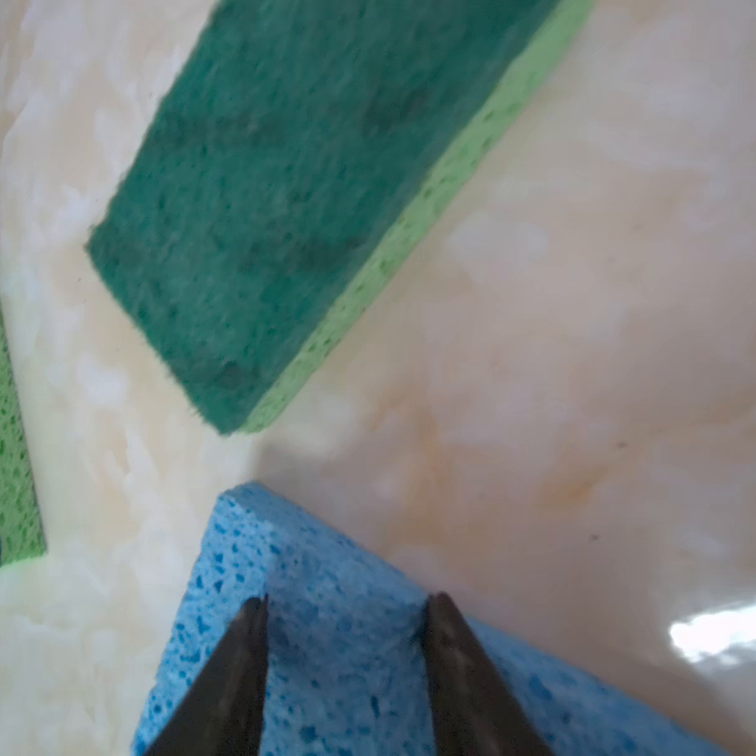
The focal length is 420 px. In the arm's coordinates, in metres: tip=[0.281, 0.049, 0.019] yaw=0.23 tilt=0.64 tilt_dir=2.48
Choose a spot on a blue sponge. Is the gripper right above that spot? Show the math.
Blue sponge: pixel (348, 702)
Where the gripper would land: (338, 622)
Gap right in the image: about 0.005 m
Gap up in the image: about -0.013 m
Image right, in the arm's axes = (cos(yaw), sin(yaw)) = (cos(0.23), sin(0.23)) = (0.974, 0.228)
Image up, in the arm's axes = (-sin(yaw), cos(yaw)) = (-0.228, 0.974)
Move = gap right * image right + gap up * image up = 0.005 * (0.974, 0.228) + (-0.013) * (-0.228, 0.974) = (0.008, -0.012) m
Goal = tip + move = (0.281, 0.049) + (0.008, -0.012) = (0.289, 0.037) m
Length of the move = sqrt(0.008^2 + (-0.012)^2) = 0.014 m
Lined up (within 0.02 m)? 0.014 < 0.02, so yes
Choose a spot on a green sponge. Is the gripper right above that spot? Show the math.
Green sponge: pixel (336, 111)
Where the gripper would land: (338, 622)
Gap right in the image: about 0.005 m
Gap up in the image: about 0.101 m
Image right, in the arm's axes = (cos(yaw), sin(yaw)) = (cos(0.23), sin(0.23)) = (0.974, 0.228)
Image up, in the arm's axes = (-sin(yaw), cos(yaw)) = (-0.228, 0.974)
Move = gap right * image right + gap up * image up = 0.005 * (0.974, 0.228) + 0.101 * (-0.228, 0.974) = (-0.018, 0.100) m
Goal = tip + move = (0.281, 0.049) + (-0.018, 0.100) = (0.263, 0.149) m
Length of the move = sqrt((-0.018)^2 + 0.100^2) = 0.102 m
Lined up (within 0.02 m)? 0.102 >= 0.02, so no
